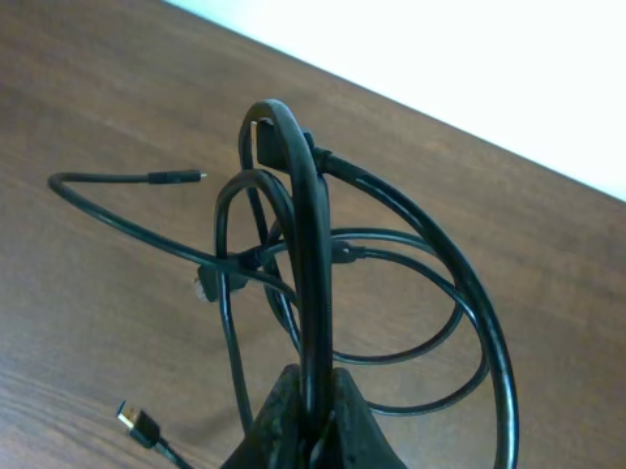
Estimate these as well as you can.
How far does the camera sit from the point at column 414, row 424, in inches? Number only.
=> 15.2
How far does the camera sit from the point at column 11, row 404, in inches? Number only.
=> 14.2
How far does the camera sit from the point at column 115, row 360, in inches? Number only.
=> 14.8
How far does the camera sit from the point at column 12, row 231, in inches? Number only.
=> 15.3
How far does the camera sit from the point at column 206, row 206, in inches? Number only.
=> 16.1
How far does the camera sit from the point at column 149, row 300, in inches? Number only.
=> 15.2
